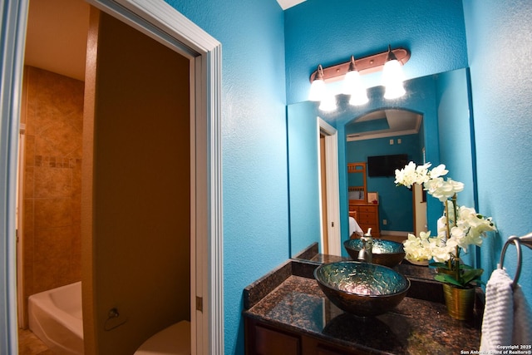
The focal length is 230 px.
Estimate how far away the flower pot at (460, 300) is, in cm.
96.8
